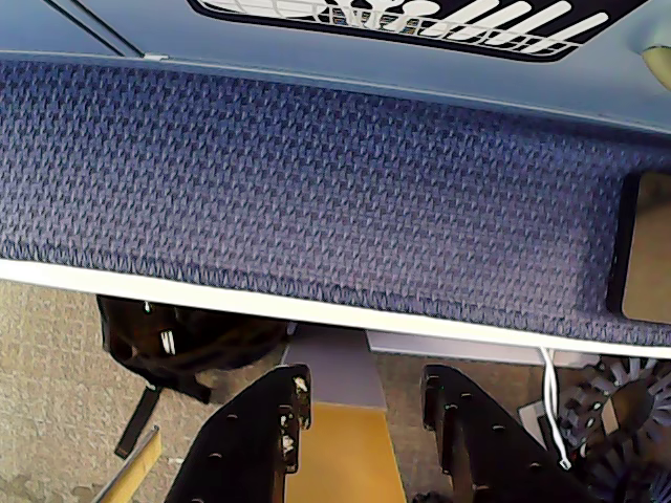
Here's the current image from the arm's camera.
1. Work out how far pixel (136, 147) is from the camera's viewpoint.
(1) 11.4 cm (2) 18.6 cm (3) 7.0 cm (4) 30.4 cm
4
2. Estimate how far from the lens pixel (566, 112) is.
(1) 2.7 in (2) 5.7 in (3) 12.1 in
3
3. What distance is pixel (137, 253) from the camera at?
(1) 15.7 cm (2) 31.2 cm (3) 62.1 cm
2
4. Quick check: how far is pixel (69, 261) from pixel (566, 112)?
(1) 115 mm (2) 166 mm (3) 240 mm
3
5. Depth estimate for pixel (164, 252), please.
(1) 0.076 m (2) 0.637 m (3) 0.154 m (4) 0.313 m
4
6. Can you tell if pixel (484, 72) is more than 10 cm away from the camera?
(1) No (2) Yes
2
